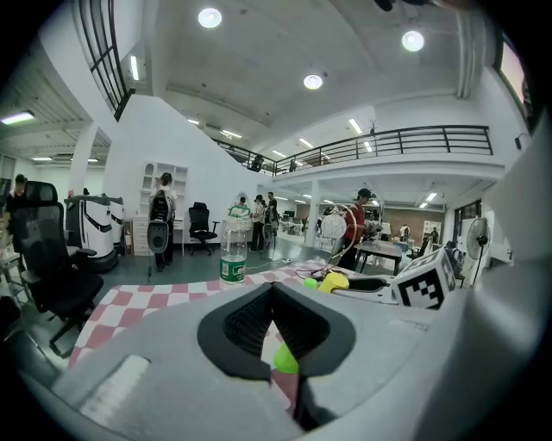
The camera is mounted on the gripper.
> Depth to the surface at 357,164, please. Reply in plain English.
From the look of it, the surface at 357,164 is 3.06 metres from the camera.
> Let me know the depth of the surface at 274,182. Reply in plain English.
The estimated depth of the surface at 274,182 from the camera is 5.90 metres.
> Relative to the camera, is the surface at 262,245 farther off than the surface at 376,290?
Yes
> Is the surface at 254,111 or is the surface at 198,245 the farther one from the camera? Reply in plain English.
As for the surface at 254,111 and the surface at 198,245, the farther away is the surface at 254,111.
